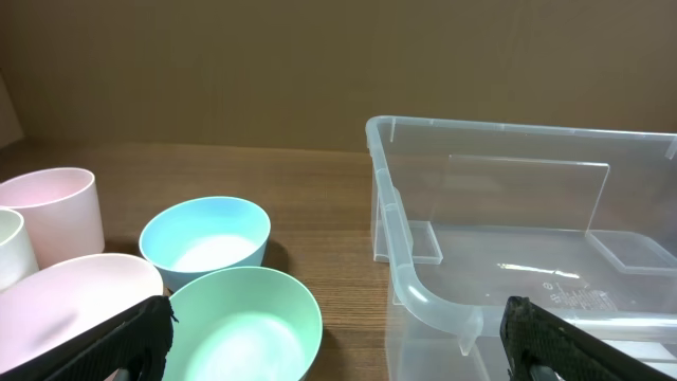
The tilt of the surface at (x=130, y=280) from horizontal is 71°.
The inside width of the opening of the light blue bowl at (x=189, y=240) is 12 cm.
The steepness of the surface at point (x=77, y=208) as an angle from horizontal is 84°.
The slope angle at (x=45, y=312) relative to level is 71°.
